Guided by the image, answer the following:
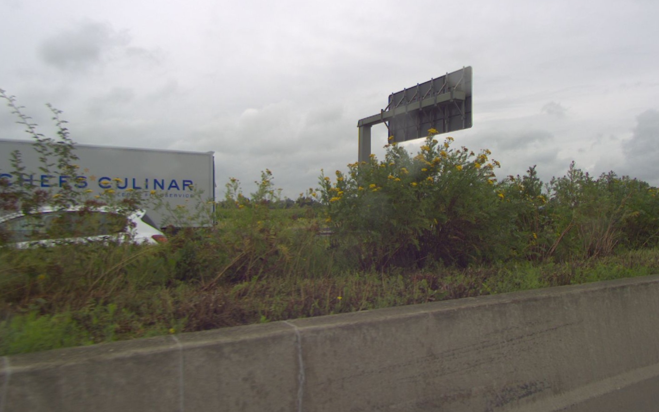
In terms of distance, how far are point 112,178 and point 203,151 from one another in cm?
1166

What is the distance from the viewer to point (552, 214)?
232 inches

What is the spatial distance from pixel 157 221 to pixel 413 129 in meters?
23.8

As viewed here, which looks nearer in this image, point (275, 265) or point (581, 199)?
point (275, 265)

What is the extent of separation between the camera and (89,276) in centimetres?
321

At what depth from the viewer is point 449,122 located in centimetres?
2351

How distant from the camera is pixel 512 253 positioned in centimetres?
514

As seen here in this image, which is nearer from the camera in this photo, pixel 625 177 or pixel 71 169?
pixel 71 169

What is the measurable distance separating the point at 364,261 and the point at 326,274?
733mm

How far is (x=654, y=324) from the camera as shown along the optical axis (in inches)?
144

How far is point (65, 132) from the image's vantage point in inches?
121

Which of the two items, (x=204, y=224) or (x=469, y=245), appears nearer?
(x=204, y=224)

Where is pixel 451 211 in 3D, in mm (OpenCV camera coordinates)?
(1362, 62, 5075)

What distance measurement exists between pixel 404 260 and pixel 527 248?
1.89 meters

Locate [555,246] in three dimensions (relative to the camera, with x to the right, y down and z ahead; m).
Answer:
(2.94, 0.50, 5.96)

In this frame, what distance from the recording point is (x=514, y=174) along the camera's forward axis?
5685 mm

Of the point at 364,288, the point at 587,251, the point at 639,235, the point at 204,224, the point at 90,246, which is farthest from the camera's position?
the point at 639,235

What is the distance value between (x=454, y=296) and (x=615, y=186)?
560 centimetres

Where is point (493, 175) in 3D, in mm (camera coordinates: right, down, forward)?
(1828, -328, 5107)

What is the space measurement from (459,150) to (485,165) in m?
0.32

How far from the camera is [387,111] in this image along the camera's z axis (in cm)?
2674

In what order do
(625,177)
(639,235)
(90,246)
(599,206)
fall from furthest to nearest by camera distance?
1. (639,235)
2. (625,177)
3. (599,206)
4. (90,246)

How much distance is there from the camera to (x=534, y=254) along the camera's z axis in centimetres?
542
